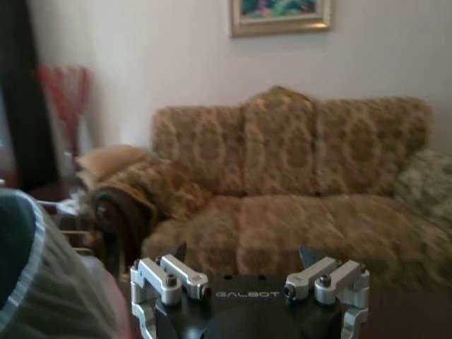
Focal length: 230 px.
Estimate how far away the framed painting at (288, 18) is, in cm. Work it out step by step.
Real size ≈ 79.1 cm
Edge pixels: (231, 18), (330, 18)
Size in the image = 330 - 231 = 99 px
Depth = focal length * real size / size in the image = 230 * 79.1 / 99 = 183.8 cm
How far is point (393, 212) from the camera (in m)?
1.376
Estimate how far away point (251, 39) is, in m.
1.925
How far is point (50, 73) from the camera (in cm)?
193.9
